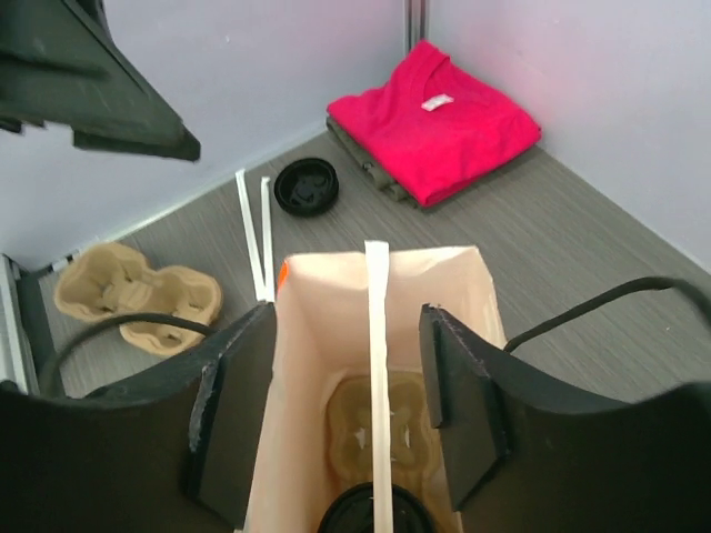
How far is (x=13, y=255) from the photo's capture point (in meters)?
0.631

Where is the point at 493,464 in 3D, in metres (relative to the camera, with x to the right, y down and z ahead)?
(0.025, 0.036, 0.078)

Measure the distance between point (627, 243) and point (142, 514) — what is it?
593 mm

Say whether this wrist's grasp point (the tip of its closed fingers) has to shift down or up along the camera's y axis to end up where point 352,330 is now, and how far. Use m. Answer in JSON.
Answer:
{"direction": "down", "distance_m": 0.028}

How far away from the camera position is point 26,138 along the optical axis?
0.532 metres

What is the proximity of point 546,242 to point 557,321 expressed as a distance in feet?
0.372

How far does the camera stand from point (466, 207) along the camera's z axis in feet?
1.919

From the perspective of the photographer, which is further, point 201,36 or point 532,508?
point 201,36

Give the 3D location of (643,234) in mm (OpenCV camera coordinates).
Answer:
(355, -39, 533)

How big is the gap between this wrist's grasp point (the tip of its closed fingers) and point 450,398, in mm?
47

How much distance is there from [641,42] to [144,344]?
60.8 centimetres

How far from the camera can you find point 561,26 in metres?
0.504

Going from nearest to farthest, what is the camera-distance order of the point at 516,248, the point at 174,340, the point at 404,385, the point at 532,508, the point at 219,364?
the point at 532,508, the point at 219,364, the point at 404,385, the point at 174,340, the point at 516,248

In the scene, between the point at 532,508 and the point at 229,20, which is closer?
the point at 532,508

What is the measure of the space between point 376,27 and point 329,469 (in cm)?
63.4

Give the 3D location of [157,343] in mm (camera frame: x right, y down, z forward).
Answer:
(-218, 85, 473)

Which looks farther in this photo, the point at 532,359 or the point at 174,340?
the point at 174,340

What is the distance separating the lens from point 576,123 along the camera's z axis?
21.85 inches

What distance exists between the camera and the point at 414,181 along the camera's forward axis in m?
0.549

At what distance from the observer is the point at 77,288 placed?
534 millimetres

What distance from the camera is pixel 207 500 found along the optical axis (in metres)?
0.084

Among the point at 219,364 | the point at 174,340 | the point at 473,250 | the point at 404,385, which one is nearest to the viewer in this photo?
the point at 219,364

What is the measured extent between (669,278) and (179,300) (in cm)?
58.4

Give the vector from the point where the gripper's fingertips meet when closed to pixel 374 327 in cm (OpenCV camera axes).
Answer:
(1.3, 1.5, 9.0)

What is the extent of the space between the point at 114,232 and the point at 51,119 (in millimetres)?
552

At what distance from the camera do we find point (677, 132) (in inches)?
17.76

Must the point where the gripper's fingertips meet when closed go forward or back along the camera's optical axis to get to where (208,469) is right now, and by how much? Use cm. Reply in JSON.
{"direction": "back", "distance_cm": 6.5}
